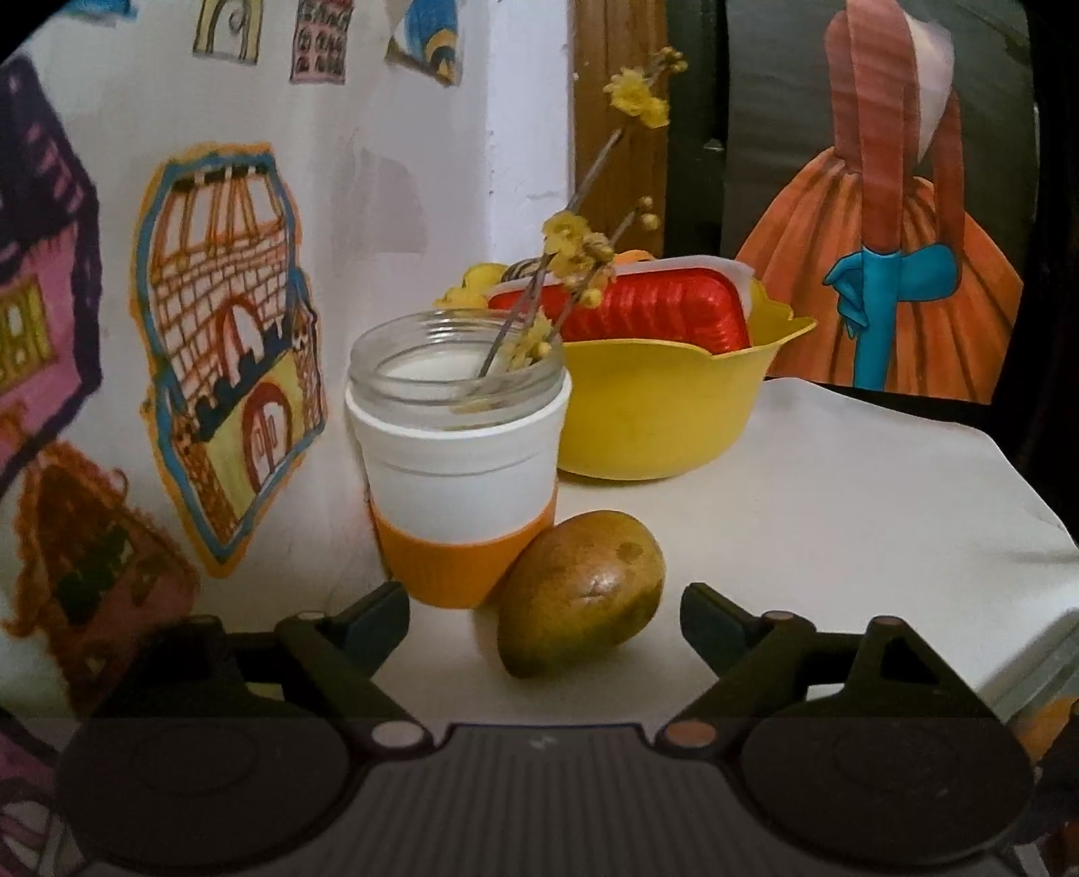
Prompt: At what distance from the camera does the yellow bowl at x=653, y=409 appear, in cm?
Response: 22.6 centimetres

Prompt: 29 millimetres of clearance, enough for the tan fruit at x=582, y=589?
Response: no

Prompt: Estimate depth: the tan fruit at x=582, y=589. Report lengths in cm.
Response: 16.6 centimetres

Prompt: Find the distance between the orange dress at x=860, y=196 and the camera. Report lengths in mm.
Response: 496 millimetres

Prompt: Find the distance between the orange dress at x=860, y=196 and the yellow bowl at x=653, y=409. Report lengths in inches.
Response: 22.4 inches

